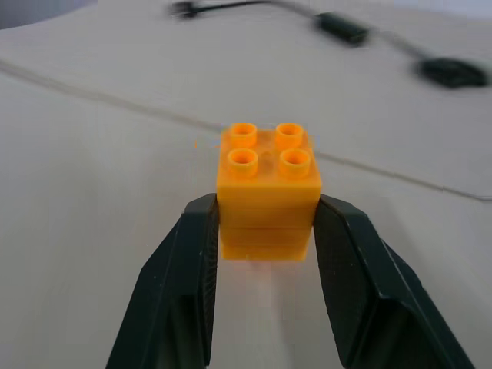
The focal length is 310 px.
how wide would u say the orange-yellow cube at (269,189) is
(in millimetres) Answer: 30 millimetres
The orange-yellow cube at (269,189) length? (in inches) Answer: 2 inches
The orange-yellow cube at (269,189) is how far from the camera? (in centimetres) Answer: 9 centimetres
